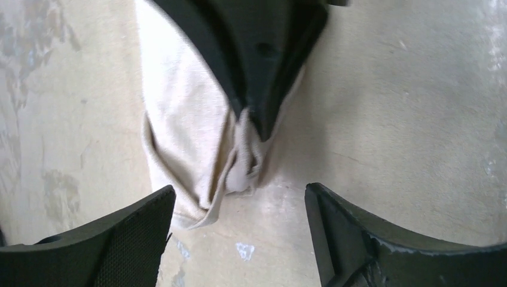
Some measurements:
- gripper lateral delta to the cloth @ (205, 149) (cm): left by 3.2
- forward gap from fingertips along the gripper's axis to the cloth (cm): 4.9
